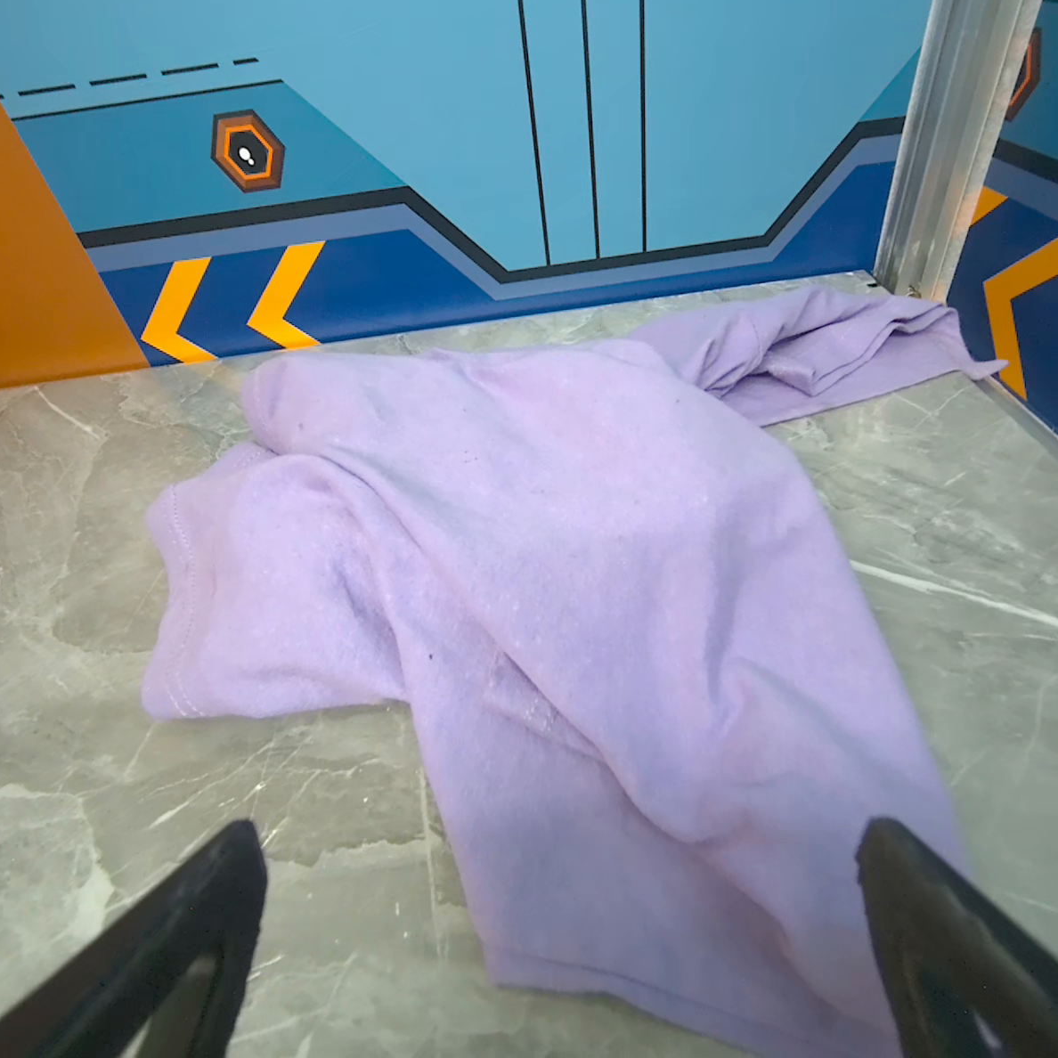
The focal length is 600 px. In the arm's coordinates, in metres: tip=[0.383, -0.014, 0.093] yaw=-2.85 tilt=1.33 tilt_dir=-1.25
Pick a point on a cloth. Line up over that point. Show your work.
Cloth: pixel (524, 540)
Where the gripper would land: (589, 996)
Gap right in the picture ≈ -0.014 m
Gap up in the picture ≈ 0.106 m
Picture right, in the arm's axes = (cos(yaw), sin(yaw)) = (cos(-2.85), sin(-2.85)) = (-0.958, -0.287)
Picture up, in the arm's axes = (-sin(yaw), cos(yaw)) = (0.287, -0.958)
Move = gap right · picture right + gap up · picture up = -0.014 · (-0.958, -0.287) + 0.106 · (0.287, -0.958) = (0.044, -0.098) m
Goal = tip + move = (0.383, -0.014) + (0.044, -0.098) = (0.427, -0.112) m
Length of the move = √(0.044² + (-0.098)²) = 0.107 m
Lined up already (within 0.02 m)? 0.107 ≥ 0.02, so no
